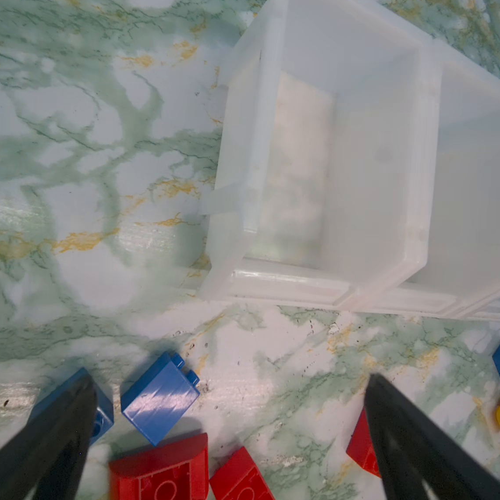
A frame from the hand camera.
- Which sideways direction, left or right, would not bring the gripper nearer to the blue brick at pixel [159, 397] as the camera sees it?
- right
- Would someone who claims the red fragment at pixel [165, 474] lies right of the image centre be mistaken?
- yes
